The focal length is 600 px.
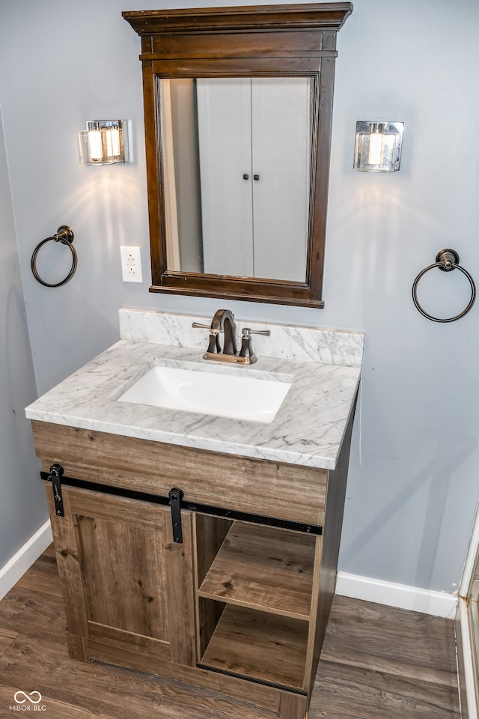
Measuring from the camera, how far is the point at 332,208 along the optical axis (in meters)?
1.73

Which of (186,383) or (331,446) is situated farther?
(186,383)

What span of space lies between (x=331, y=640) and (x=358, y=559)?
0.29 m

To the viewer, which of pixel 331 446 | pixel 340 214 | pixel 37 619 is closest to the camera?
pixel 331 446

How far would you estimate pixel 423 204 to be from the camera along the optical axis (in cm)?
166

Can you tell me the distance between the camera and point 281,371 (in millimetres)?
1820

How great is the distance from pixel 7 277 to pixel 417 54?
1.44 m

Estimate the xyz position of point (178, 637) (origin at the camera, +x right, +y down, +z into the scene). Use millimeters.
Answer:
(-176, 801, 1736)

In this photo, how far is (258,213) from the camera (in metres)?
1.78

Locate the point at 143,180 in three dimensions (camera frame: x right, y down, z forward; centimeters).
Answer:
(-30, -55, 187)

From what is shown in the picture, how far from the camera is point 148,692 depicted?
71.7 inches

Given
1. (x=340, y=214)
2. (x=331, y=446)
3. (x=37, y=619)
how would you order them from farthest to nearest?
(x=37, y=619) → (x=340, y=214) → (x=331, y=446)

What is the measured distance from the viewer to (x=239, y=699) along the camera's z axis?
5.90ft

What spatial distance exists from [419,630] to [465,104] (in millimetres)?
1648

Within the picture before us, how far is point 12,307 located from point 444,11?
1.59 metres

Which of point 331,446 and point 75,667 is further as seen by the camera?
point 75,667

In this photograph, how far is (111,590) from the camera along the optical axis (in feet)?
5.72

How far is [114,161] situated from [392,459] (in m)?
1.28

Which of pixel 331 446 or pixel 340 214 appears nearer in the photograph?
pixel 331 446

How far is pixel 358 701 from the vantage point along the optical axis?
1.80 m

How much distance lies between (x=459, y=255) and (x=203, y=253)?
750 mm

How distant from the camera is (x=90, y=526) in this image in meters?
1.69

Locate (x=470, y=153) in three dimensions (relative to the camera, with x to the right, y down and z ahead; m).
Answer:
(0.60, -0.54, 1.58)
